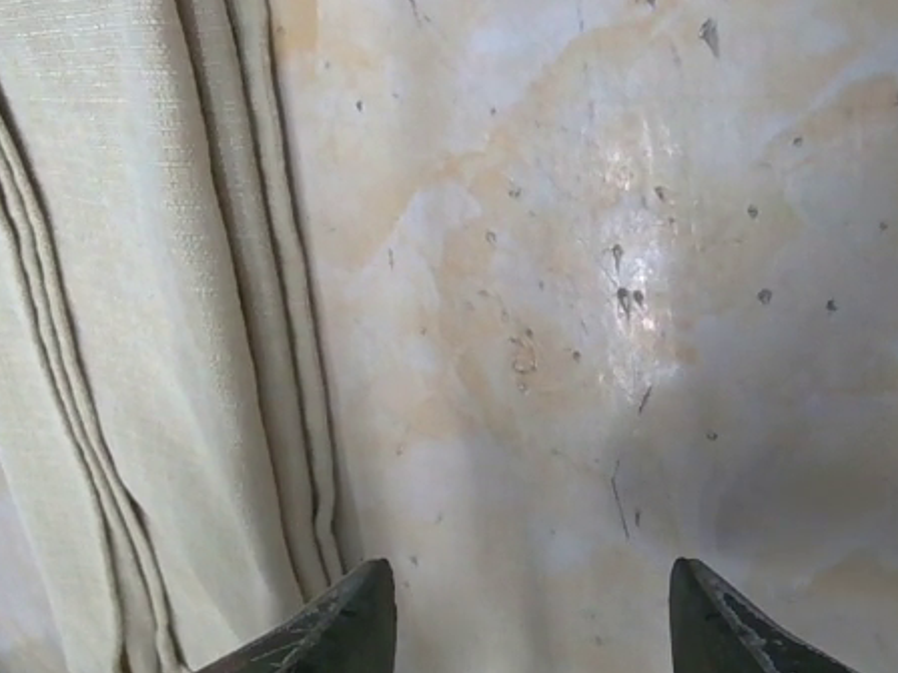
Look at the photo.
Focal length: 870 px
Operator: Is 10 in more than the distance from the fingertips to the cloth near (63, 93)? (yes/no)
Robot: Yes.
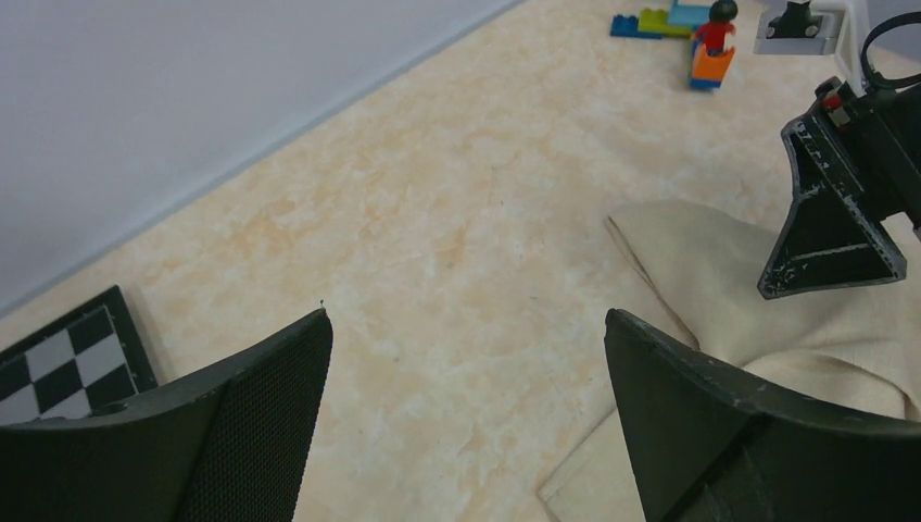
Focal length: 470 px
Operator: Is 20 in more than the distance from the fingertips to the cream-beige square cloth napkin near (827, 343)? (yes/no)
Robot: Yes.
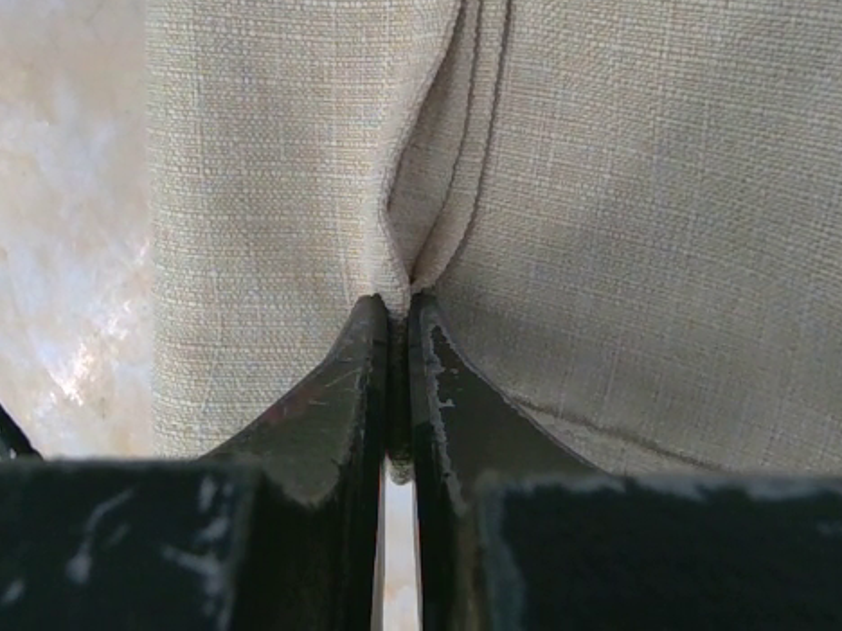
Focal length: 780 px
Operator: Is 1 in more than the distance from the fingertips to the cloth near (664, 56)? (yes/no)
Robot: No.
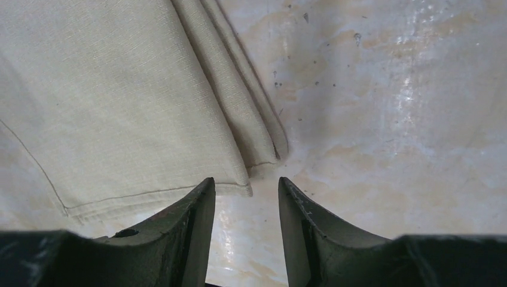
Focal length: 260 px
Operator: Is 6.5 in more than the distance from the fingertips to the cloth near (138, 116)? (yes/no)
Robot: Yes.
